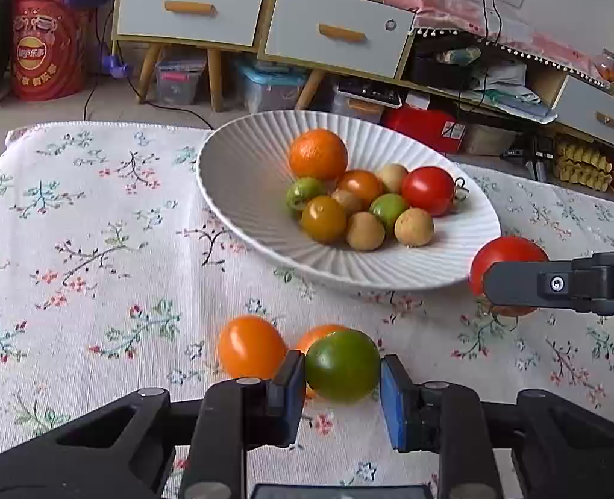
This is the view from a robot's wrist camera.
The actual distance between the spot at pixel 237,340 and the spot at pixel 185,187 is close to 0.15 m.
The distance of the spot at pixel 472,473 from the spot at pixel 499,376 is about 0.20 m.
Comparing how far the spot at pixel 472,473 and the spot at pixel 87,298 are from the camera, the nearer is the spot at pixel 472,473.
The range from the camera to the spot at pixel 237,340 is 0.20 m.
The distance from the camera to the spot at pixel 330,12 is 1.01 m.
